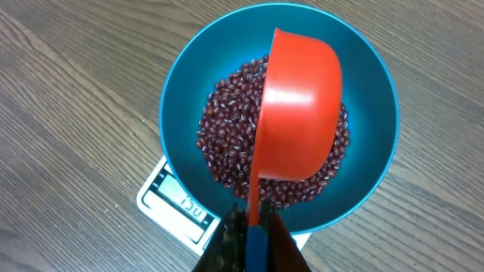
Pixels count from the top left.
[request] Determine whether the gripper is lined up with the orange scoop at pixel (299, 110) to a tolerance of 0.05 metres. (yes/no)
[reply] Yes
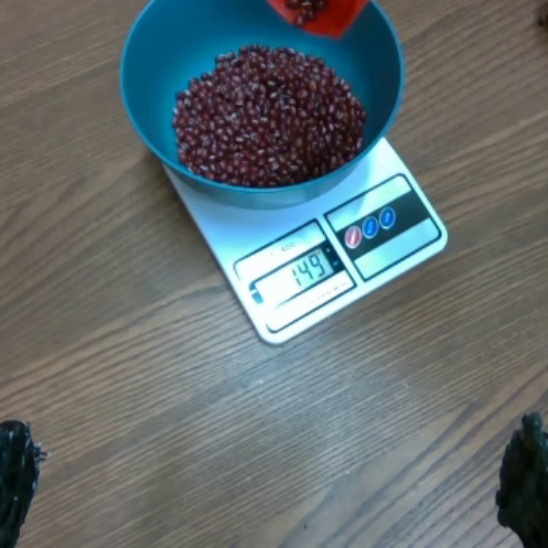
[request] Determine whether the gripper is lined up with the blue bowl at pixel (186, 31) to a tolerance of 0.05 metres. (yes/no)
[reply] No
